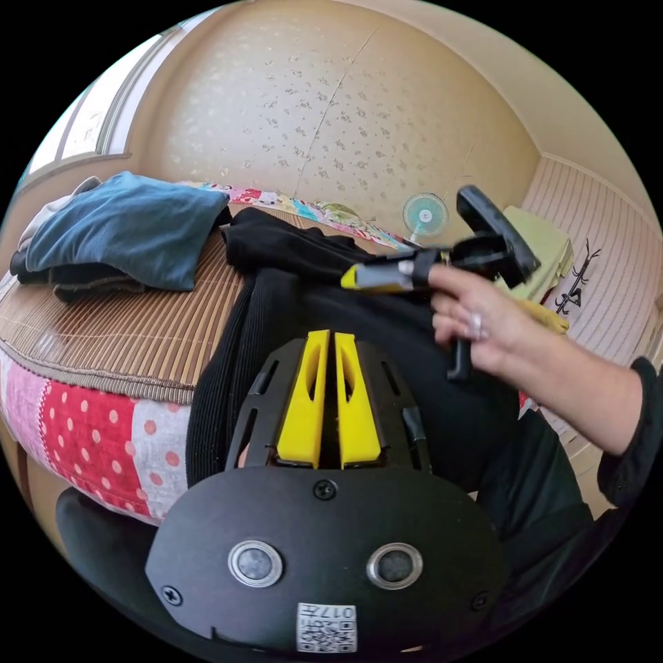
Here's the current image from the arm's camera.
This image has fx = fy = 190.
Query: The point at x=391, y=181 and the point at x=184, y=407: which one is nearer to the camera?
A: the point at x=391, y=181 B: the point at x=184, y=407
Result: B
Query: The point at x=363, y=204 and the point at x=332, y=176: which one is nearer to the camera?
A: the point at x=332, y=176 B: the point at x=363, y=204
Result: A
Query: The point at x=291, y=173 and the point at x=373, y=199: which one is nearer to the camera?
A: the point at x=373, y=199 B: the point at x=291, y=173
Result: B
